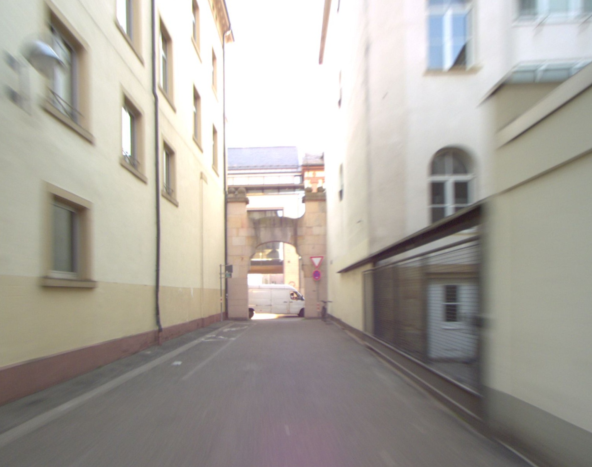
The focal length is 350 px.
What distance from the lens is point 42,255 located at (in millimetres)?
5649

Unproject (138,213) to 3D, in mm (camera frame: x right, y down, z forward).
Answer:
(-4223, -515, 9438)

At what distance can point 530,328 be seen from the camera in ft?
9.50

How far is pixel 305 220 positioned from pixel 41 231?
15937 mm

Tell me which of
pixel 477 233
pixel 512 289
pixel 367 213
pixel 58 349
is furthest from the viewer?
pixel 367 213

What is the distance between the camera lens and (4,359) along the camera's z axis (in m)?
4.66

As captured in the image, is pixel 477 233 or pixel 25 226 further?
pixel 25 226

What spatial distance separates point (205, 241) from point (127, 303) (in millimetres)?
7528

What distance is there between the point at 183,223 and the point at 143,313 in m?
4.65

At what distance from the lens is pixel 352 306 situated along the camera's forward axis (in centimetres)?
1158

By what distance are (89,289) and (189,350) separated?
422 cm

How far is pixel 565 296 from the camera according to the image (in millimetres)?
2579

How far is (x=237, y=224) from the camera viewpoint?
68.8 ft

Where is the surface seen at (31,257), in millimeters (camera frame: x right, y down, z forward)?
(-4224, 388, 5443)

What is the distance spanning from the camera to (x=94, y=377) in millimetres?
6548

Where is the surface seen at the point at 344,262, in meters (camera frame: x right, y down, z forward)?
(1.84, 1.18, 13.80)

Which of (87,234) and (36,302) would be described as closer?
(36,302)

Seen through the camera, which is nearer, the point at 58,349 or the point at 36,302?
the point at 36,302

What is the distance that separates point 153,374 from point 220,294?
1165 cm

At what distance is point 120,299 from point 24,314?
9.70 ft

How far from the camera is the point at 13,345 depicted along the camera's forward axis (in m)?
4.85

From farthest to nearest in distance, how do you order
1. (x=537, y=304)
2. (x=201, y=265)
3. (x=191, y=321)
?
(x=201, y=265), (x=191, y=321), (x=537, y=304)

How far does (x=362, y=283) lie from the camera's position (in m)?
10.1
